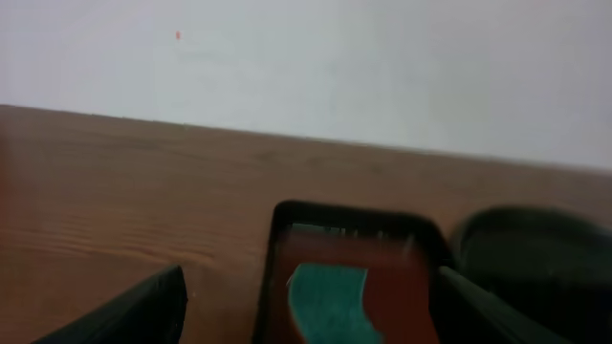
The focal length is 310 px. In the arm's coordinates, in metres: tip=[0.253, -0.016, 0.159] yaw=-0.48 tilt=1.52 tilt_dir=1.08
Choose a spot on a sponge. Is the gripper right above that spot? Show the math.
Sponge: at (329, 296)
Spot straight below the gripper: below the picture
Gap right in the picture ≈ 0.043 m
Gap up in the picture ≈ 0.132 m
Picture right, in the arm's axes = (cos(yaw), sin(yaw)) = (cos(-0.48), sin(-0.48)) = (0.887, -0.462)
Picture up, in the arm's axes = (-sin(yaw), cos(yaw)) = (0.462, 0.887)
Move = gap right × picture right + gap up × picture up = 0.043 × (0.887, -0.462) + 0.132 × (0.462, 0.887) = (0.099, 0.097) m
Target = tip + move = (0.253, -0.016) + (0.099, 0.097) = (0.352, 0.081) m
Distance to move = √(0.099² + 0.097²) = 0.139 m
Lined up (within 0.02 m)? 0.139 ≥ 0.02, so no
